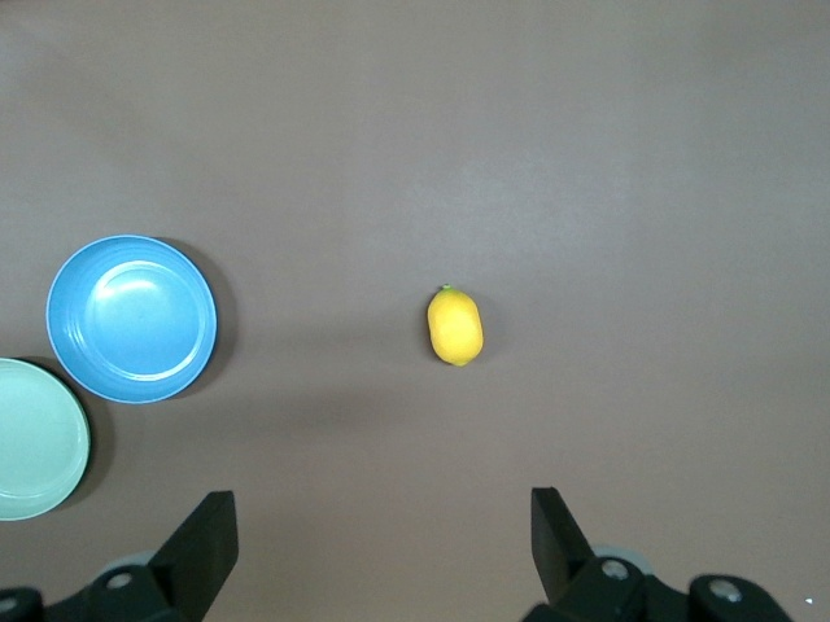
- Does dragging the blue plate at 131,310 leftward take it away from the middle of the image? Answer in JSON.
- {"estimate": "yes"}
- To centre the blue plate at 131,310 in the frame, would a left or right pan of the camera help? Answer in JSON.
- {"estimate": "left"}
